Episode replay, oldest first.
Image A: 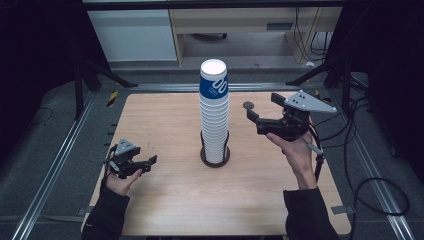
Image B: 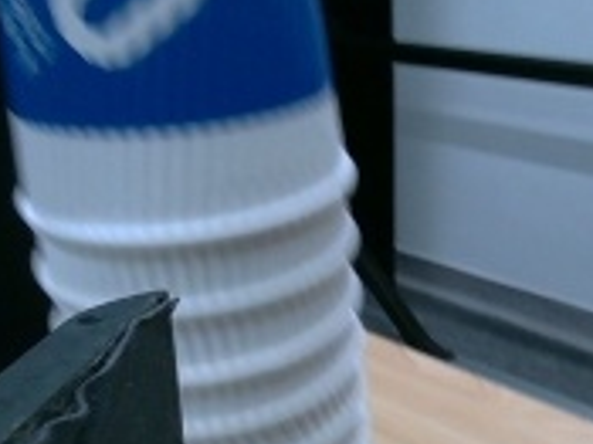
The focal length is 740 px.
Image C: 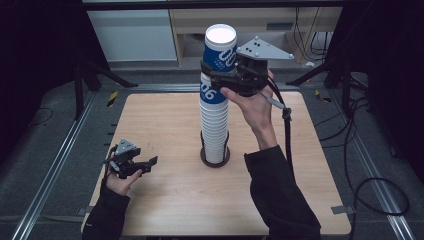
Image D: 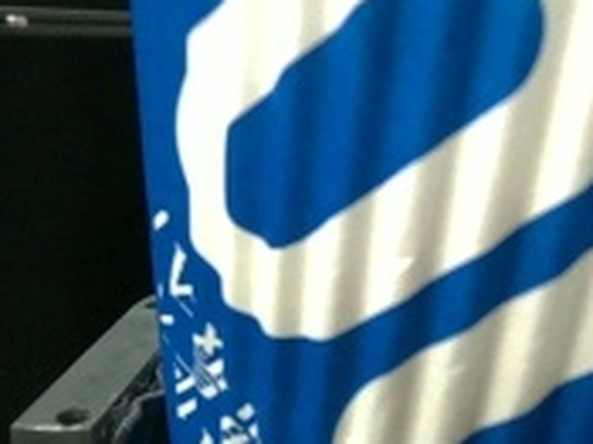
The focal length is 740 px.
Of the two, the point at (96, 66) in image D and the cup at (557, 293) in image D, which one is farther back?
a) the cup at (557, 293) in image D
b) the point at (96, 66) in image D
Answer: b
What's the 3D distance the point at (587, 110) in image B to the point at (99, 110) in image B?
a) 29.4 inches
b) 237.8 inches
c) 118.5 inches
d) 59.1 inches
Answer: d
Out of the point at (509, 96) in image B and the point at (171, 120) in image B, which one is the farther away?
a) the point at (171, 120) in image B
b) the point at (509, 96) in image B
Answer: b
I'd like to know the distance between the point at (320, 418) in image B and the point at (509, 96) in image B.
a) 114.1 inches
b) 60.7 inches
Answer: b
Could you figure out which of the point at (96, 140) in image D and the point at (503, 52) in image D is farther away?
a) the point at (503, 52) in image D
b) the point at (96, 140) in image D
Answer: b
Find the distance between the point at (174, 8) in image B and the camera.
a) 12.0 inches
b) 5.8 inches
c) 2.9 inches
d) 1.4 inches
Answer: b
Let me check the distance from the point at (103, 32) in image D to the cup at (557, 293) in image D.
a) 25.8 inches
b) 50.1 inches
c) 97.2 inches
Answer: b
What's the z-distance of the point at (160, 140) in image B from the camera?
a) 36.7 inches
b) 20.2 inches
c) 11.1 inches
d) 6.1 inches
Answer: d
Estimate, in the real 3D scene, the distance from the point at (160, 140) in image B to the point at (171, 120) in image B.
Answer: 0.2 inches.
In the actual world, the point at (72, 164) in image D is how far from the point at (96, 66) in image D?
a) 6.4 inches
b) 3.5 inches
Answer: a
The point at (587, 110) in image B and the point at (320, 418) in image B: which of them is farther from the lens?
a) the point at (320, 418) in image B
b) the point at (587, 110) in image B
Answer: b
